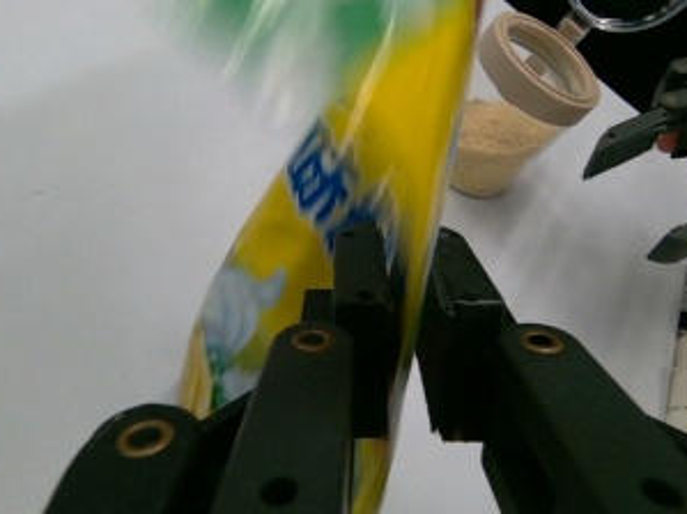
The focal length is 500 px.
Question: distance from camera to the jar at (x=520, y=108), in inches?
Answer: Looks like 11.2 in.

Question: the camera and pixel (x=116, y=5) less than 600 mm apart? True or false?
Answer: true

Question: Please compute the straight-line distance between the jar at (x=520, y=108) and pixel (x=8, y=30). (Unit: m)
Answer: 0.277 m or so.

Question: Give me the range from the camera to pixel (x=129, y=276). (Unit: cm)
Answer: Estimated at 21.8 cm.

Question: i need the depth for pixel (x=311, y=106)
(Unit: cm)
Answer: Roughly 32.4 cm from the viewpoint.

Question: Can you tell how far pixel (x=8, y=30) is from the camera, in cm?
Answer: It's roughly 25.5 cm from the lens.

